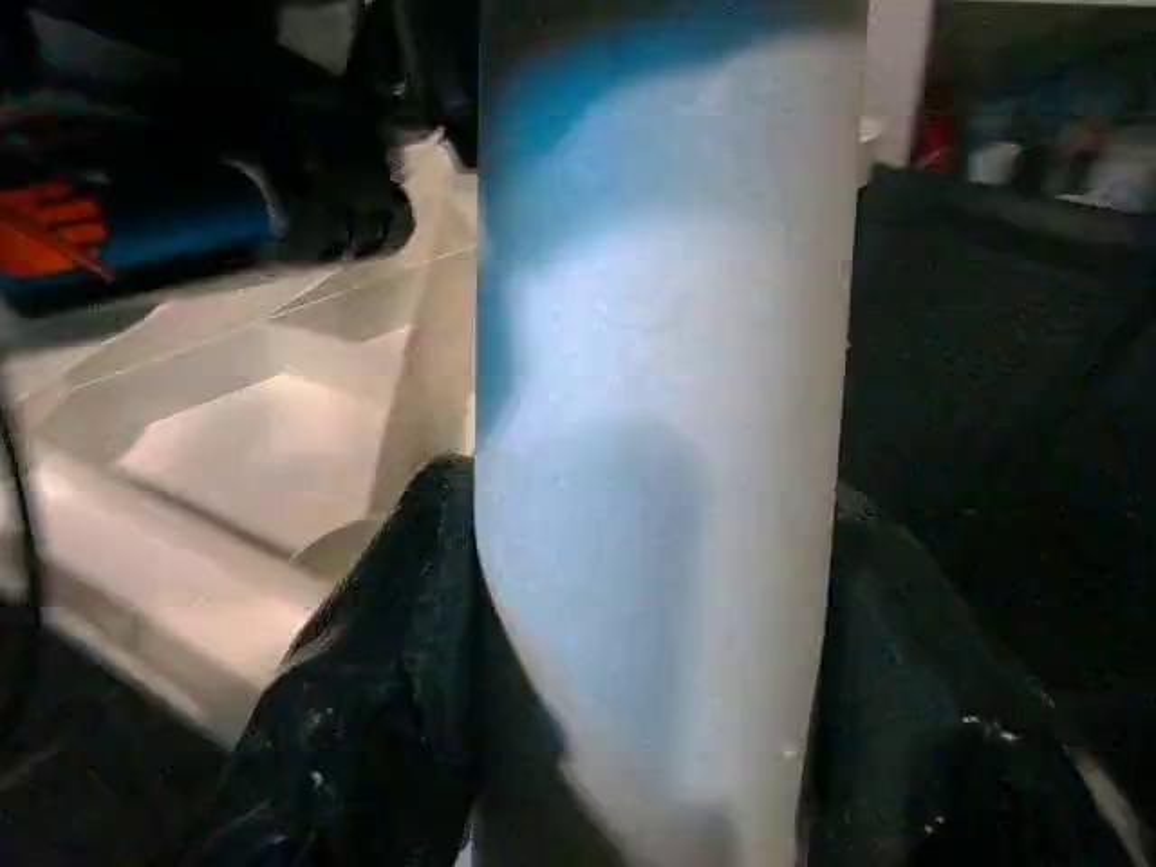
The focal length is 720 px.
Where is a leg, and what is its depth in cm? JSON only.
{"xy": [658, 452], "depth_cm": 7.2}
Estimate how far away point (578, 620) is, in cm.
7.5
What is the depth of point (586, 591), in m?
0.074
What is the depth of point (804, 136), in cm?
7.1
